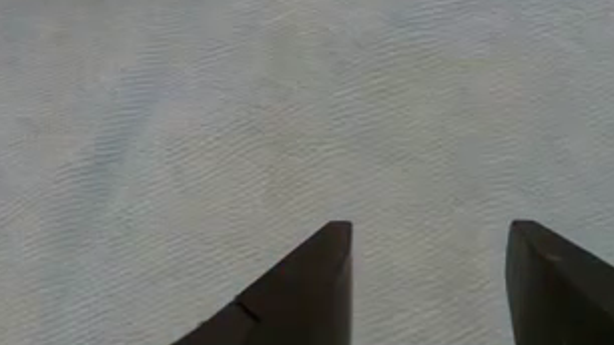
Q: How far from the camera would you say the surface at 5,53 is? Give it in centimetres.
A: Depth: 23.6 centimetres.
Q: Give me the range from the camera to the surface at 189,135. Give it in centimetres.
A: Looks like 20.1 centimetres.
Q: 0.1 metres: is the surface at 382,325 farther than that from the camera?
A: yes
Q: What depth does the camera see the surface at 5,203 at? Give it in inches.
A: Looks like 8.1 inches.
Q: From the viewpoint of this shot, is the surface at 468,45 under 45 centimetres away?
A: yes
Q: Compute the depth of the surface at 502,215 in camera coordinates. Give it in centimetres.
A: It's 16.8 centimetres away.
